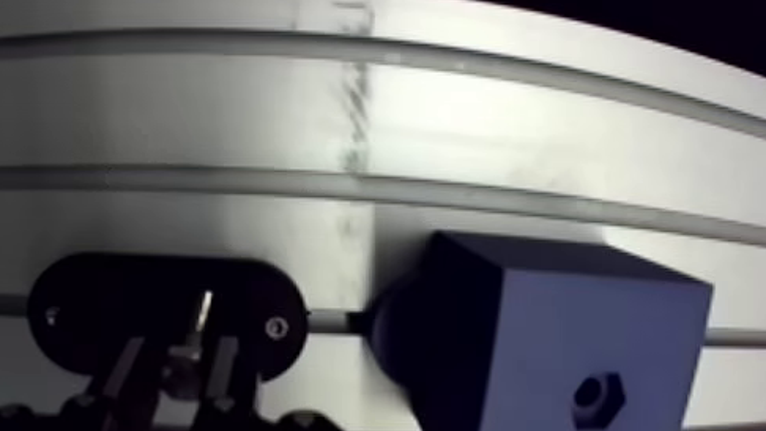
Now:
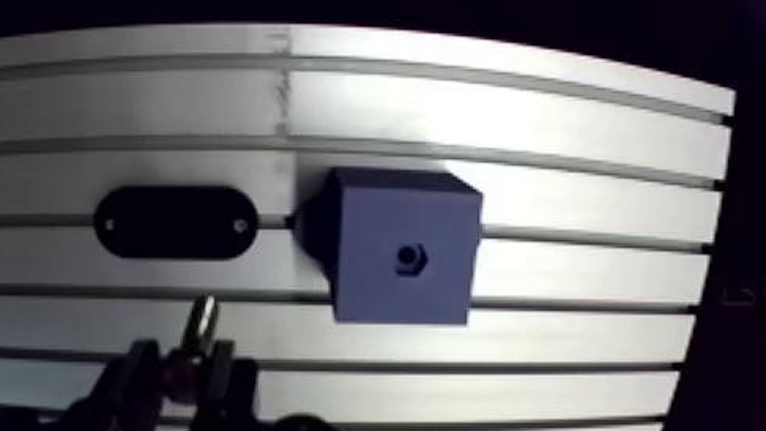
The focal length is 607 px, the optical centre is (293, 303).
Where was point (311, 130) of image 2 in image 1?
[399, 166]
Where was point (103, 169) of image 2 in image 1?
[46, 221]
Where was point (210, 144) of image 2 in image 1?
[228, 185]
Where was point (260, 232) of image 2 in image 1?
[311, 340]
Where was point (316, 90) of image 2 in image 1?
[410, 100]
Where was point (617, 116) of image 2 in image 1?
out of view
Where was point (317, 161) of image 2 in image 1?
[409, 221]
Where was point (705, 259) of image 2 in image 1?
out of view
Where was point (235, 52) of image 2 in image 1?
[278, 29]
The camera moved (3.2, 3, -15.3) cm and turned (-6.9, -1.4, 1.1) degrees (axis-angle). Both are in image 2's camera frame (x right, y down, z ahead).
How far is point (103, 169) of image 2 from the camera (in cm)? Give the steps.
Same point in image 1: (46, 221)
Lens distortion: too large to triangulate
Estimated depth: about 36.4 cm
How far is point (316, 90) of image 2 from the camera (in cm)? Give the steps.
Same point in image 1: (410, 100)
Lens distortion: too large to triangulate
Estimated depth: about 34.7 cm
